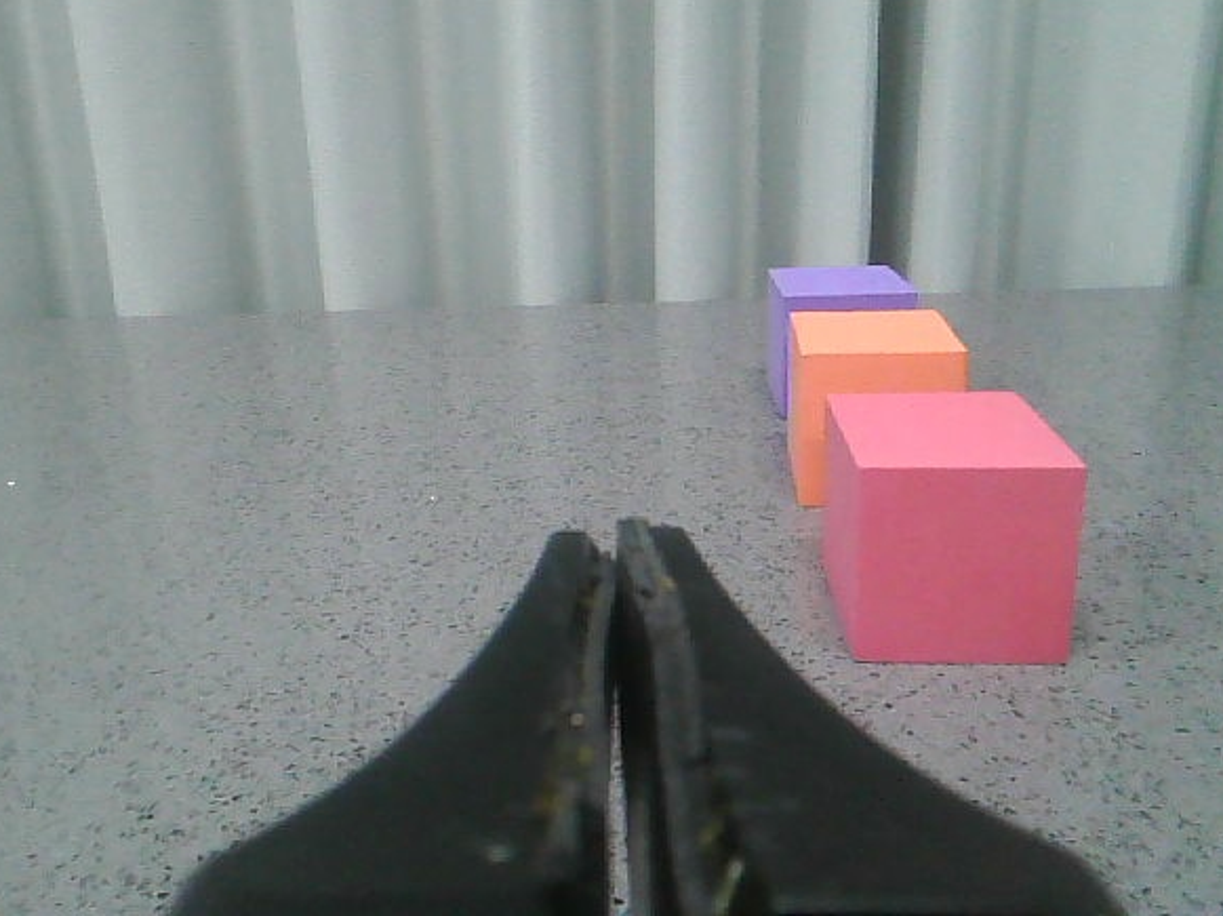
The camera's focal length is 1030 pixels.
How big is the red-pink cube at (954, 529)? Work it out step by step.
Physical size: about 8.2 cm
Endpoints: (954, 392), (954, 662)
Size in the image = 662 - 392 = 270 px
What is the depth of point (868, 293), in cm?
47.0
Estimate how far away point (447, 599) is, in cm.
33.8
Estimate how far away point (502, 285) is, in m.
0.726
